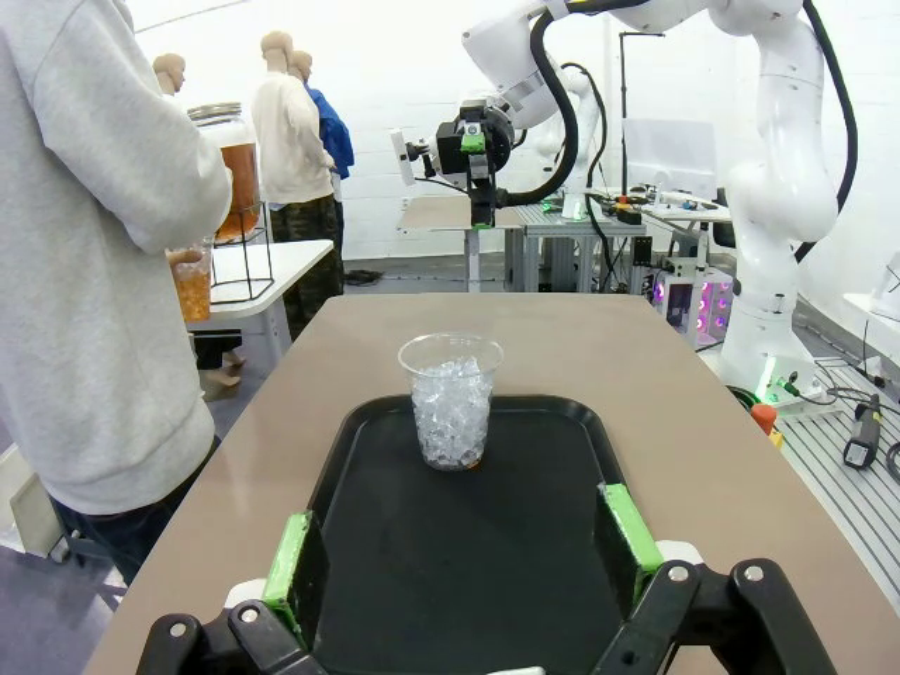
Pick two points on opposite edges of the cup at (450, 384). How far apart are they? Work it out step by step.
Real size ≈ 12.6 cm
Endpoints: (450, 333), (450, 470)
Apparent size = 470 − 333 = 137 px
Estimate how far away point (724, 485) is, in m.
0.417
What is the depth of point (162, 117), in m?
0.361
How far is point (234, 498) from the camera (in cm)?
42.6
